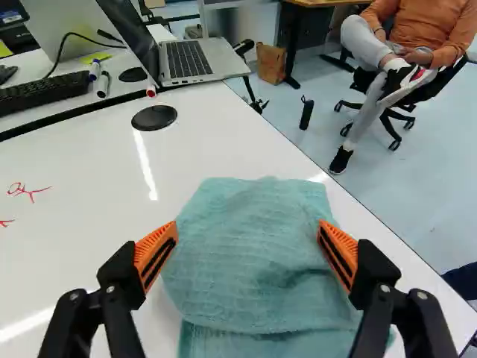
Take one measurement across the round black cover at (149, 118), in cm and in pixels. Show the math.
Actual size ≈ 9.1 cm
Edges: (131, 123), (177, 112)
Apparent size = √((177 - 131)² + (123 - 112)²) = 47 px
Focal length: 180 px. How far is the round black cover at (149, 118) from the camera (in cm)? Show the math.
Depth = focal length · actual size / apparent size = 180 · 9.1 / 47 = 34.9 cm
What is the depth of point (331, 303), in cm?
13.3
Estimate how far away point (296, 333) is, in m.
0.130
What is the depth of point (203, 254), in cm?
16.4
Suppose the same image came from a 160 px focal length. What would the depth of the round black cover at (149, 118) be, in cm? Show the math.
Depth = focal length · actual size / apparent size = 160 · 9.1 / 47 = 31.0 cm
